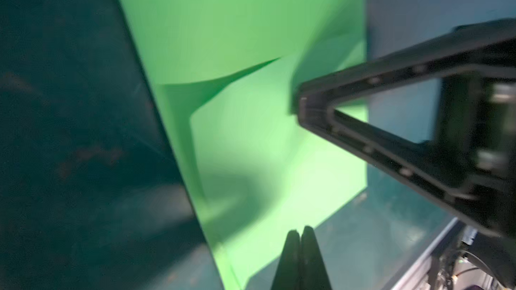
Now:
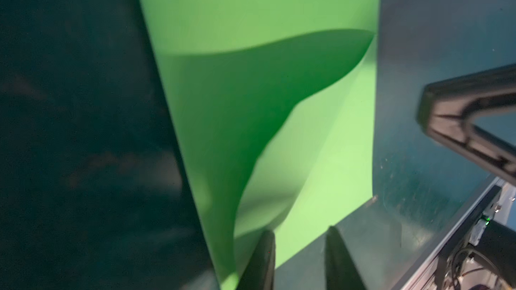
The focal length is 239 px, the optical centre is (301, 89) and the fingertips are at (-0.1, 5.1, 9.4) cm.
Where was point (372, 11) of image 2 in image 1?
[357, 14]
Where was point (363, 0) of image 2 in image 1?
[348, 4]
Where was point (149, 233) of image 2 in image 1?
[137, 224]
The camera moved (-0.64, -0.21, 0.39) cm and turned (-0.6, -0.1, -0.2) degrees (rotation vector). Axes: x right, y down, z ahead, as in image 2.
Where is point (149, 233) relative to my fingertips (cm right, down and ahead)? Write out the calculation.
Match in image 1: (137, 224)
Lens distortion: small
Corrected for the turn = (137, 224) rotated by (0.6, 0.1, 0.2) degrees = (138, 220)
Parallax in y = 220 − 233 = -13 px
Pixels from centre = 220 − 89 = 131 px
Depth = (focal length × move down − pixels from centre × move ahead) ÷ parallax = (239 × (-0.21) − 131 × 0.39) ÷ (-13) = (-50.19 − 51.09) ÷ (-13) = -101.28 ÷ (-13) = 7.8 cm
Right of the camera ≈ -5.0 cm
Down from the camera ≈ 4.4 cm
From the fingertips = (right, down, depth) − fingertips = (-5.0, 4.4, 7.8) − (-0.1, 5.1, 9.4) = (-4.9, -0.7, -1.6) cm
Between the fingers? maybe
